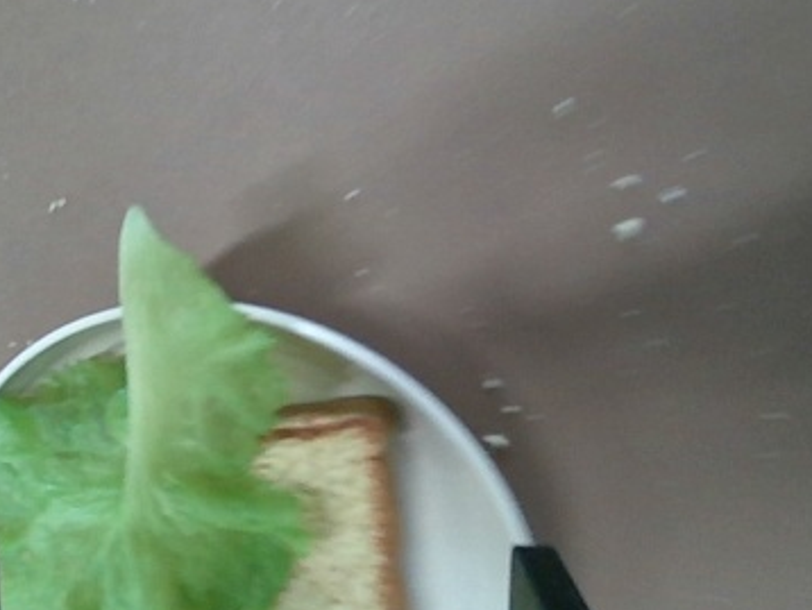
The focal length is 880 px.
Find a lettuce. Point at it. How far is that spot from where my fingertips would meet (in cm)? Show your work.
Where the fingertips would meet: at (263, 566), depth: about 16.4 cm
Lettuce: at (146, 547), depth: about 25.8 cm
Ahead = object depth - fingertip depth = 25.8 - 16.4 = 9.4 cm
Right of the fingertips: about -4.1 cm
Down from the fingertips: about 2.9 cm
Straight-line distance = sqrt(ahead^2 + right^2 + down^2) = sqrt(9.4^2 + (-4.1)^2 + 2.9^2) = 10.7 cm
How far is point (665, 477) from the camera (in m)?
0.260
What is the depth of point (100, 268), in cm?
28.9
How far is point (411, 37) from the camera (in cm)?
24.7
